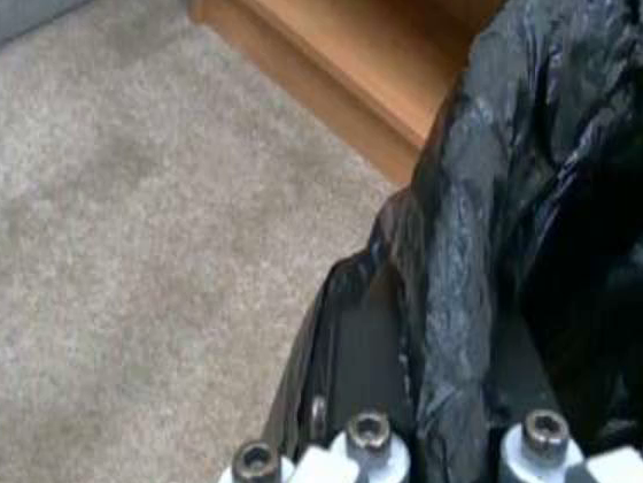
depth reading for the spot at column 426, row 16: 82.4cm
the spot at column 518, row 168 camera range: 13.4cm
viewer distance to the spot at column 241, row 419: 45.1cm
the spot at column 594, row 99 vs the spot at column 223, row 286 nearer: The spot at column 594, row 99
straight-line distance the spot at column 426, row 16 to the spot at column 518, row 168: 73.5cm
